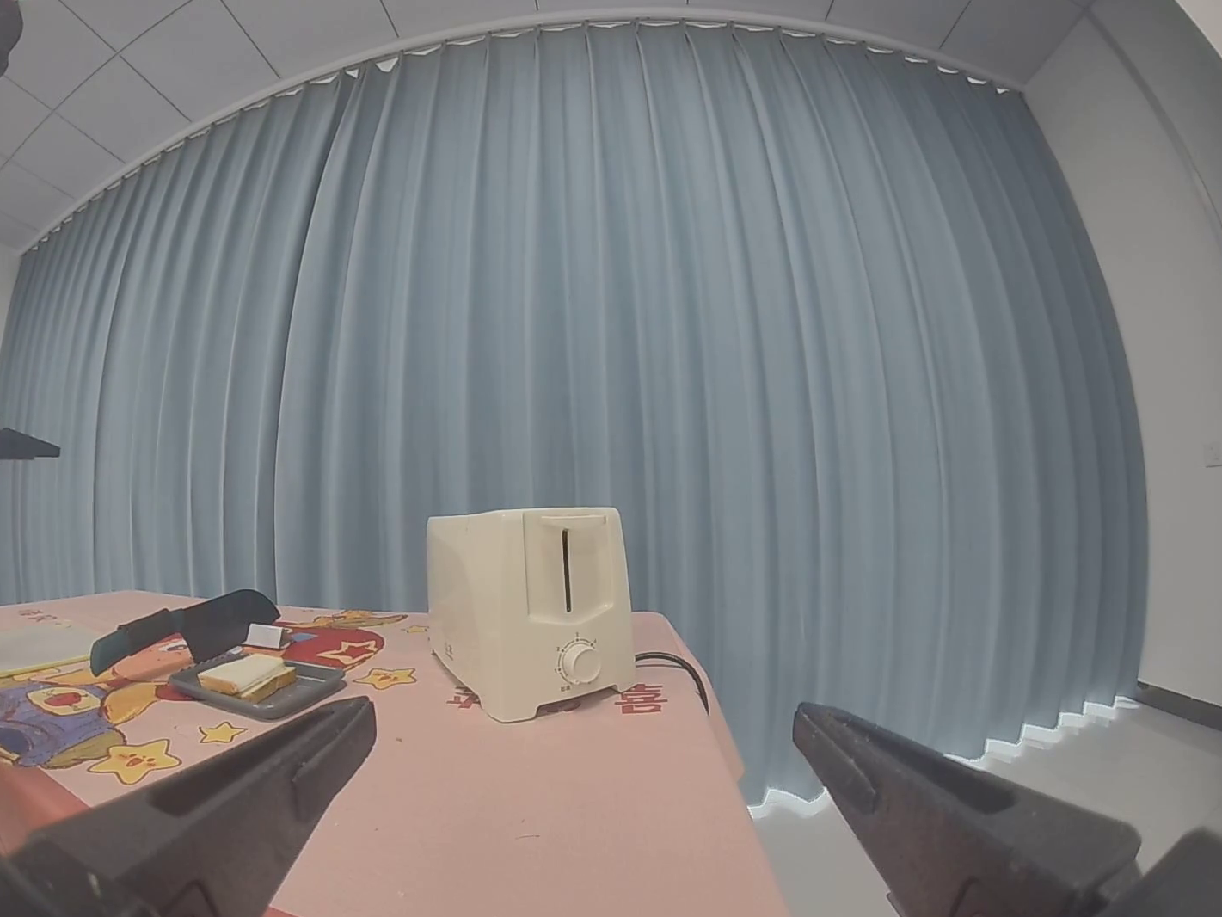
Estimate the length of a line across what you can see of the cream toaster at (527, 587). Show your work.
True size ~ 15.5 cm
Opposite edges: (522, 509), (536, 713)
Size in the image = sqrt((536 - 522)**2 + (713 - 509)**2) = 204 px
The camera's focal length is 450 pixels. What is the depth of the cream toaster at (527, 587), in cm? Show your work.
Distance = focal length * true size / size in the image = 450 * 15.5 / 204 = 34.2 cm
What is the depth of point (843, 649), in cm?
112.0
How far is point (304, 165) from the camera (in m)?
1.328
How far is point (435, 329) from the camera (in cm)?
126.2
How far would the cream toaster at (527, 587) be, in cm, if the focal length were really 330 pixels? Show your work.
Distance = focal length * true size / size in the image = 330 * 15.5 / 204 = 25.1 cm
